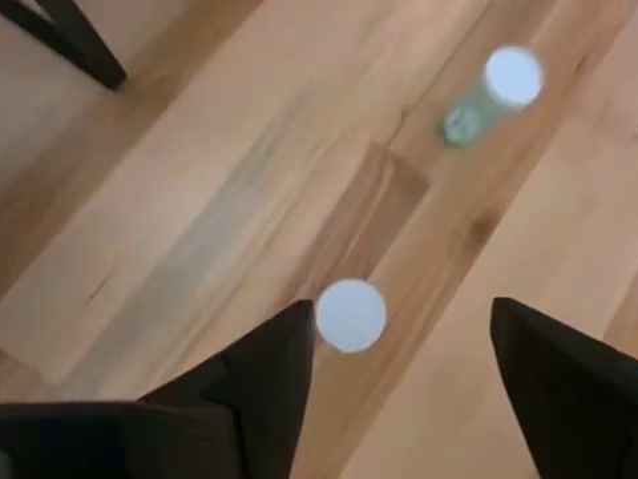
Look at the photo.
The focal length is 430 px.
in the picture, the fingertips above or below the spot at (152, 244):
below
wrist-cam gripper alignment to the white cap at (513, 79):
right: 5cm, up: 6cm
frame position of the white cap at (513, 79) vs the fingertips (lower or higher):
higher
